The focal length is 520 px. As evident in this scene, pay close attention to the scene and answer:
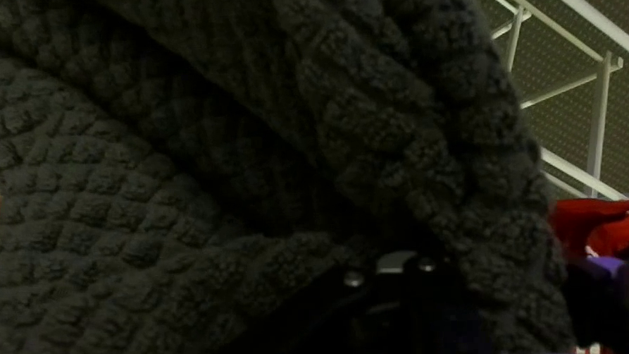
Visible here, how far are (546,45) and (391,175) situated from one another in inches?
59.01

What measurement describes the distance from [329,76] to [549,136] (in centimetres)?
161.5

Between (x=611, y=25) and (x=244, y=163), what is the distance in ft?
1.168

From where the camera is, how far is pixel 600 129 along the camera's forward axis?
0.704 metres

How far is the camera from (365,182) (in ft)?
0.506

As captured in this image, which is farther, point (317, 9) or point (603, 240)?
point (603, 240)

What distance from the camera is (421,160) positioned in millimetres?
145

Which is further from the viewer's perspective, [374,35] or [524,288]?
[374,35]

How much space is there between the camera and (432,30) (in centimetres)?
14.5

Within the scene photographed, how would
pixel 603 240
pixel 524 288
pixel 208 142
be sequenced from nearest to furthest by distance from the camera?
pixel 524 288 < pixel 208 142 < pixel 603 240

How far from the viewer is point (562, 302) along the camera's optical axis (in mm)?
99

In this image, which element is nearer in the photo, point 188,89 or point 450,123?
point 450,123

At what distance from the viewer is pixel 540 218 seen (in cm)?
13.5

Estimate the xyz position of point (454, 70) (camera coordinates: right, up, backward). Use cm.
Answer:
(4.0, 3.0, -14.4)

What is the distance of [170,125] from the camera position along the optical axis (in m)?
0.200

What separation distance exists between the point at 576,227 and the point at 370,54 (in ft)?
1.430

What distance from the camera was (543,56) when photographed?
145.7 cm

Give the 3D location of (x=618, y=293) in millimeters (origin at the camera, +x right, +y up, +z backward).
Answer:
(68, -26, -109)

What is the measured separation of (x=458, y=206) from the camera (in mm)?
144

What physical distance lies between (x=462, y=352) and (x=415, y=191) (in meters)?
0.066

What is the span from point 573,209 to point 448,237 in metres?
0.426

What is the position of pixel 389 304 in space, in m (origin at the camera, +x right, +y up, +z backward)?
(0.017, -0.029, -0.116)

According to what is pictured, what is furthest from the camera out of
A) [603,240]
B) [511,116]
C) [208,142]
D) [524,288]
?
[603,240]
